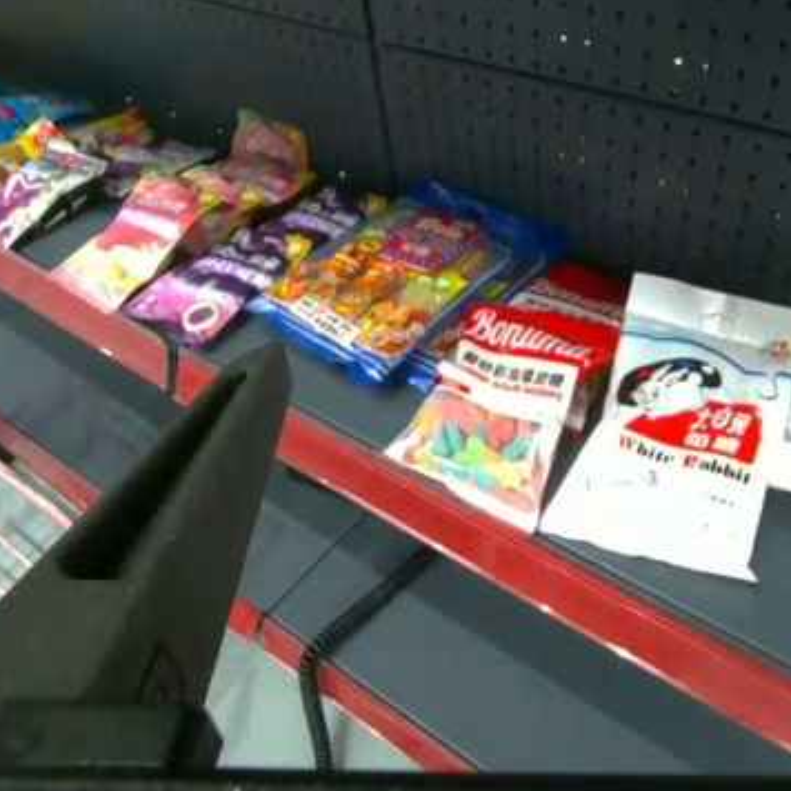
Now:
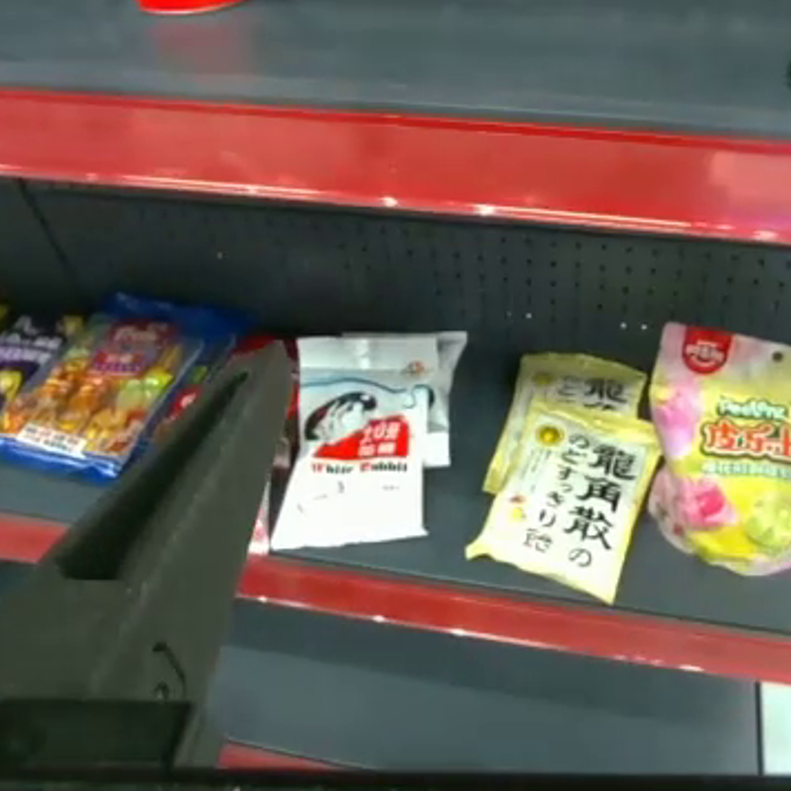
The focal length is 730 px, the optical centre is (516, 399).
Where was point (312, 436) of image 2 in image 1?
[627, 400]
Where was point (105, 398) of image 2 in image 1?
[390, 289]
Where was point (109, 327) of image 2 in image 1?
[413, 214]
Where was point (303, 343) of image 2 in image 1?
[640, 280]
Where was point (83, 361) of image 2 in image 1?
[377, 242]
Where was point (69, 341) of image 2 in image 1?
[368, 220]
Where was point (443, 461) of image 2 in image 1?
out of view
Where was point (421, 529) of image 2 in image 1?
[746, 571]
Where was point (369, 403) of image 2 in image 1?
[712, 378]
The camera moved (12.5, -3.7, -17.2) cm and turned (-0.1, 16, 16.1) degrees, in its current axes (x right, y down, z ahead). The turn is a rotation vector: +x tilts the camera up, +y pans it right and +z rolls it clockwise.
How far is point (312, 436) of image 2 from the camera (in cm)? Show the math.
Same point in image 1: (627, 400)
Lens distortion: small
Without the rotation = (627, 400) rotated by (0.1, -16, -16.1) degrees = (420, 397)
Shift in x = 420 - 312 = 108 px
Pixels from centre = 420 - 516 = -96 px
Depth = (focal length * move right - pixels from centre * move ahead) / shift = (730 * 12.5 - (-96) * (-17.2)) / 108 = (9125 - 1651.2) / 108 = 7473.8 / 108 = 69.2 cm
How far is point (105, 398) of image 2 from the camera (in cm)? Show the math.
Same point in image 1: (390, 289)
Lens distortion: small
Without the rotation = (390, 289) rotated by (0.1, -16, -16.1) degrees = (136, 350)
Shift in y = 350 - 398 = -48 px
Pixels from centre = 350 - 399 = -49 px
Depth = (focal length * move down - pixels from centre * move ahead) / shift = (730 * (-3.7) - (-49) * (-17.2)) / (-48) = (-2701 - 842.8) / (-48) = -3543.8 / (-48) = 73.8 cm
